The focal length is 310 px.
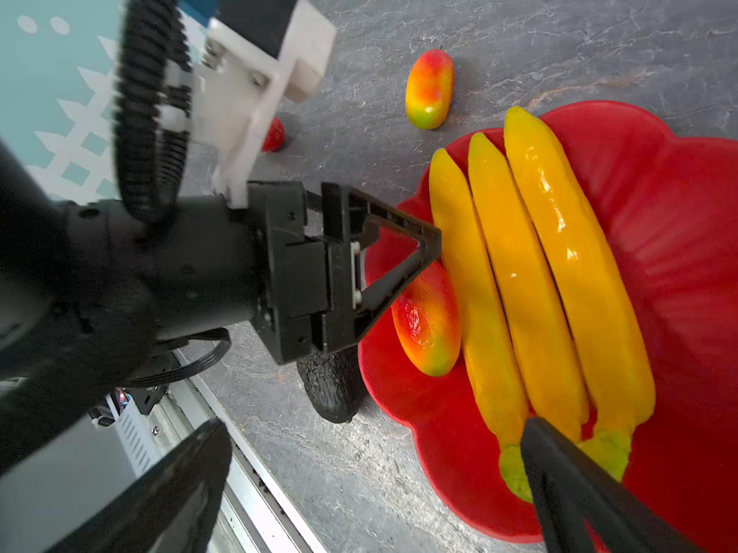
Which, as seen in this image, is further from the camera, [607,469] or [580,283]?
[580,283]

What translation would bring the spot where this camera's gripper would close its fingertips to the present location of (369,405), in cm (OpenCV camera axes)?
(0.0, 5.6, 17.4)

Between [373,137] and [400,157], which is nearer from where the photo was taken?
[400,157]

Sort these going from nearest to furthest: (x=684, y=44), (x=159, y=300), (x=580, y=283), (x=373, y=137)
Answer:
(x=159, y=300) < (x=580, y=283) < (x=684, y=44) < (x=373, y=137)

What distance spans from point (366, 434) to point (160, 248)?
0.703ft

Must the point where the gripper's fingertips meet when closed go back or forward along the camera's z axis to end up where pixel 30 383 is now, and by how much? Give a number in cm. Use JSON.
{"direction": "back", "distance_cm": 2.6}

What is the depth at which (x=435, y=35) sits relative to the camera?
14.28 inches

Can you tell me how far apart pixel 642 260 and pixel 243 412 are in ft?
1.209

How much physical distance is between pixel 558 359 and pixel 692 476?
0.238 ft

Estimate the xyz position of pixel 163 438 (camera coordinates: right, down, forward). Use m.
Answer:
(-0.241, 0.177, 0.375)

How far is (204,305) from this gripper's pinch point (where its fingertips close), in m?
0.079

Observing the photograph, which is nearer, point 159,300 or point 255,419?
point 159,300

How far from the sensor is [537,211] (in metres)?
0.201

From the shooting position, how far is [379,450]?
0.256 m

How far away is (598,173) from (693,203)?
0.054 m

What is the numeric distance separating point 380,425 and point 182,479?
0.205 m

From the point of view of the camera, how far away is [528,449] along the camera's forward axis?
9.4 cm

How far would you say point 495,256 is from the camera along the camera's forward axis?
21.5 centimetres

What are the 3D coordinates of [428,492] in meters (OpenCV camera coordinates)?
(0.044, 0.147, 0.231)

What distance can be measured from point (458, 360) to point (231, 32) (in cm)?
22.6

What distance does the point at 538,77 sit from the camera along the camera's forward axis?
284 mm

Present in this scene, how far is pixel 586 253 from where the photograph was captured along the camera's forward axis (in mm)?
185

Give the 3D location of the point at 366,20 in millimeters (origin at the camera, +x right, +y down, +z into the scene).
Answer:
(-3, -348, 436)

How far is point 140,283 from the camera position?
0.355 ft

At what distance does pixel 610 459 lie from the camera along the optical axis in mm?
137

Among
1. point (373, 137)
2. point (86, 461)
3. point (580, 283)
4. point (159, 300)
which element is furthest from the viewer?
point (86, 461)

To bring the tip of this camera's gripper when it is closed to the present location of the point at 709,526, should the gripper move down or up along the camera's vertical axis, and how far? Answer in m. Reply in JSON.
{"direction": "down", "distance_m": 0.056}
